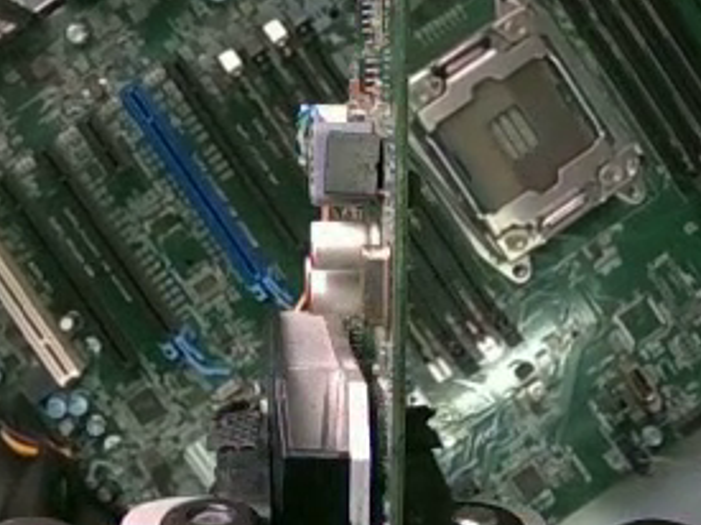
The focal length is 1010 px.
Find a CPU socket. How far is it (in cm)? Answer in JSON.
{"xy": [526, 146], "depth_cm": 39.5}
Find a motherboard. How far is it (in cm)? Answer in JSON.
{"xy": [95, 192], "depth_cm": 39.4}
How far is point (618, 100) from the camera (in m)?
0.397
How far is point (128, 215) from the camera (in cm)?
39.4
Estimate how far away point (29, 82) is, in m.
0.392
